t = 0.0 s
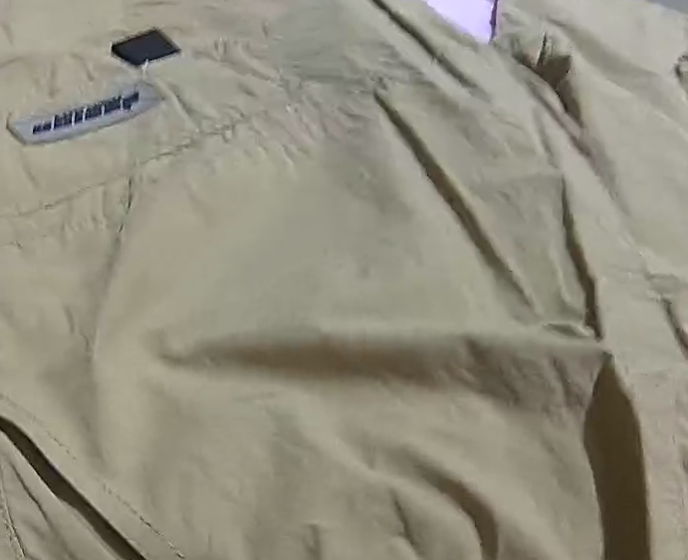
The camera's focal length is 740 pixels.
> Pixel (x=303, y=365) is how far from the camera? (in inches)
About 8.6in from the camera.
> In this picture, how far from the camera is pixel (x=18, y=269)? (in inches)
I'd estimate 9.2in.
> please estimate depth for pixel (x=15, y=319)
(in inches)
It's 8.5in away.
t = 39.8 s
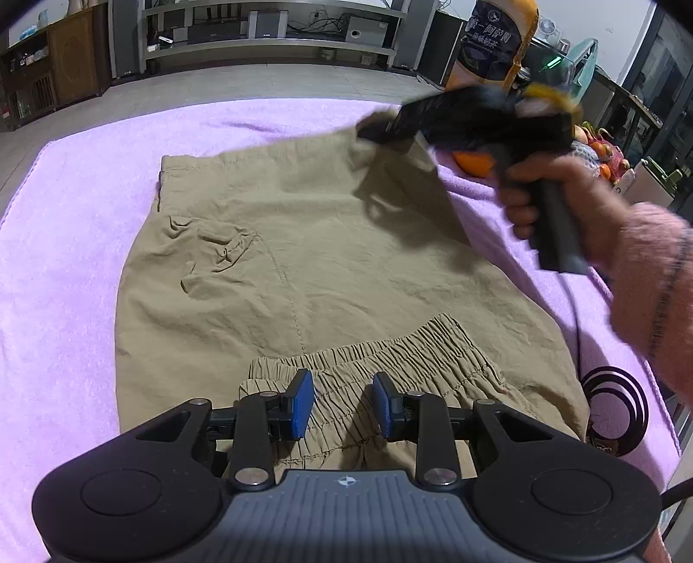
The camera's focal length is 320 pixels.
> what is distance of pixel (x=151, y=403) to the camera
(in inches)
It's about 5.8in away.
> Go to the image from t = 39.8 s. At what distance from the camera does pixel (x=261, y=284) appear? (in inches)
Estimated at 7.9in.
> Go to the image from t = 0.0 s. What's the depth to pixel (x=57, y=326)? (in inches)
8.6in.
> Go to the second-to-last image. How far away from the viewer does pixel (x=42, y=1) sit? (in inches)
Approximately 14.9in.
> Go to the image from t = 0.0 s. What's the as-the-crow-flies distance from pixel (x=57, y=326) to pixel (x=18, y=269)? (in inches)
approx 1.2in
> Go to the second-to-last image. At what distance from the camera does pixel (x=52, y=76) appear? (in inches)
Its depth is about 12.5in.
